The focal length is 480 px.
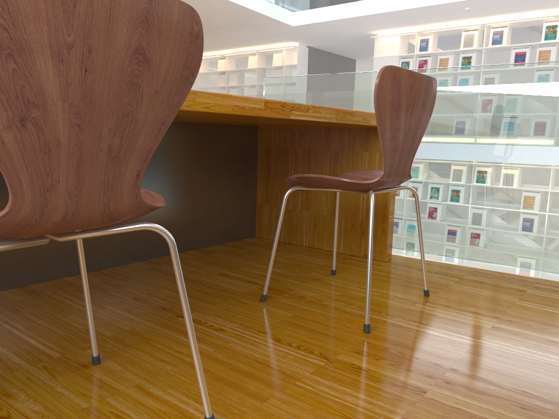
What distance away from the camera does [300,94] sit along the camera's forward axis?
2.32m

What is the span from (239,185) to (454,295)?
3.72ft

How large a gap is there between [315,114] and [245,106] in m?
0.32

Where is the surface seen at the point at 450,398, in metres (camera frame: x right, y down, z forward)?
(0.34, 0.37, 0.96)

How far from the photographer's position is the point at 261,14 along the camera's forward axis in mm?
7488

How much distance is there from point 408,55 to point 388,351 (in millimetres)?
7739

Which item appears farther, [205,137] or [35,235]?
[205,137]

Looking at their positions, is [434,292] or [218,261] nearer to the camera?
[434,292]

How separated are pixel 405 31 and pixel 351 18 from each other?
128 centimetres

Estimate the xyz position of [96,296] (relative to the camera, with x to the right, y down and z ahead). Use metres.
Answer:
(-0.57, 0.27, 1.50)

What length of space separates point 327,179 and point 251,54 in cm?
954

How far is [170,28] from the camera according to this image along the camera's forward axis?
2.24 ft

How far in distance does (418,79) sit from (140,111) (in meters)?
0.91

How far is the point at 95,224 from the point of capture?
687 millimetres

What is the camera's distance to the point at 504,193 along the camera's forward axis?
6.11ft

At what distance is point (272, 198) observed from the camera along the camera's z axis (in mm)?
2376

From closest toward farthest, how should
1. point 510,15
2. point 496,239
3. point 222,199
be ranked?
point 496,239 → point 222,199 → point 510,15

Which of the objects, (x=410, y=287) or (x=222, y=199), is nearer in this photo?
(x=410, y=287)

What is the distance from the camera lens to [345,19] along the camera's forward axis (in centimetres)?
746

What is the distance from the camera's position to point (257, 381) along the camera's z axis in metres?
1.00

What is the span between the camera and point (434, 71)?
196cm

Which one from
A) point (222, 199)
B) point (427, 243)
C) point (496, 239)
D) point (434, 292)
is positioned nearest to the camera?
point (434, 292)

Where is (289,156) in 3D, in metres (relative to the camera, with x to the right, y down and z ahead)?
(0.05, -0.25, 2.28)
